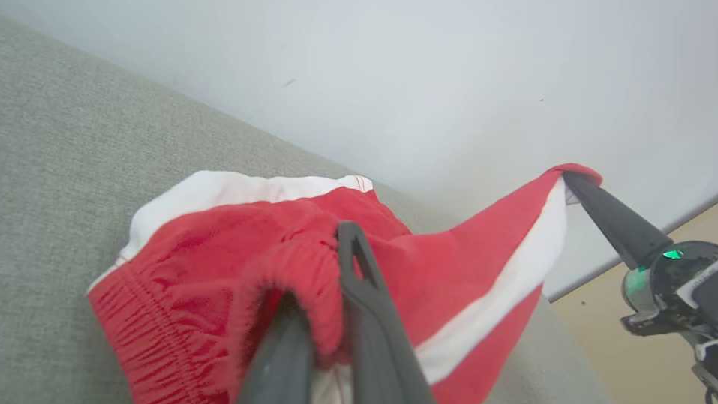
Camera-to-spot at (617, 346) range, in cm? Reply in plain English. Measured from the camera, the spot at (617, 346) is 104.7 cm away.
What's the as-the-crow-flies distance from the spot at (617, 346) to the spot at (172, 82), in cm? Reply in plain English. The straight-line distance between the spot at (617, 346) and the spot at (172, 82) is 128.3 cm.
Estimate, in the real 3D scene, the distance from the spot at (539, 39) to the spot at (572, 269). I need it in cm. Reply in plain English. A string stretched from the spot at (539, 39) to the spot at (572, 269) would measure 83.1 cm.
